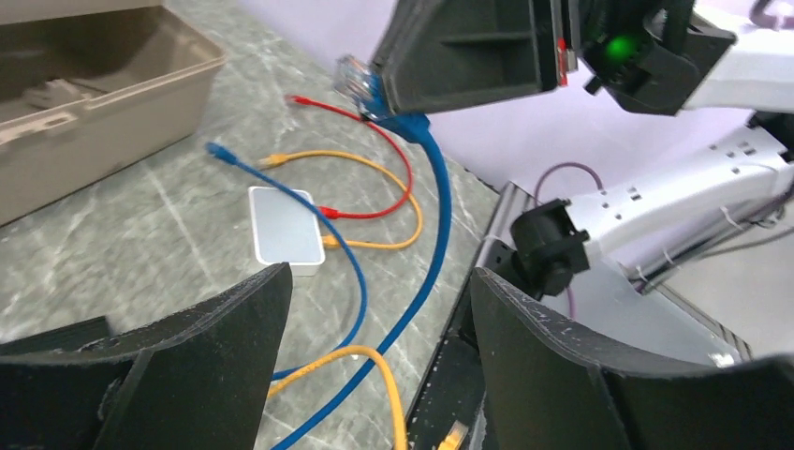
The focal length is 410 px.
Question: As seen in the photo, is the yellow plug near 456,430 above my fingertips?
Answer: No.

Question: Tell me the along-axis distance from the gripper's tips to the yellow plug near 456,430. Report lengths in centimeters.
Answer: Approx. 1.3 cm.

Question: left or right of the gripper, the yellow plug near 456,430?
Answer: Should be right.

